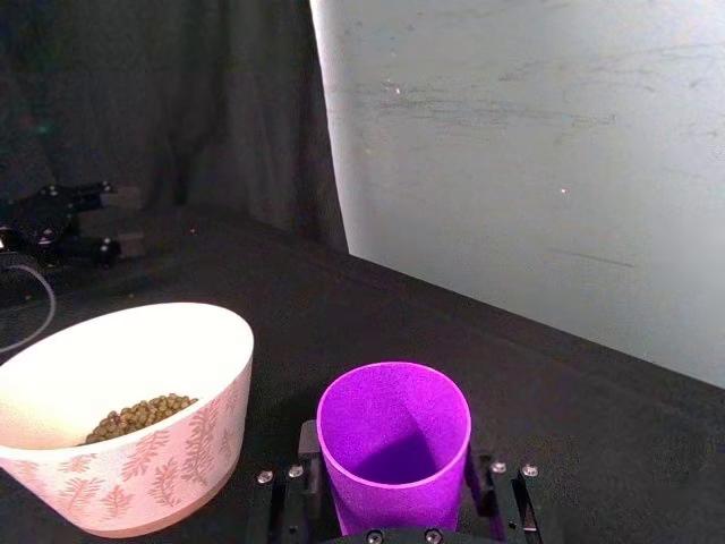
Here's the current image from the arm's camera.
Input: Is the bowl at (124, 416) more remote from the camera than the cup at (393, 442)? (Y/N)
Output: Y
Input: What's the z-distance of pixel (617, 281) from the camera?
Output: 61.3 centimetres
Input: Of pixel (604, 435) and pixel (283, 336), which is a longer way from the camera?
Output: Pixel (283, 336)
Input: Given 12 centimetres, is pixel (622, 421) nearer the camera than that? (Y/N)
Output: N
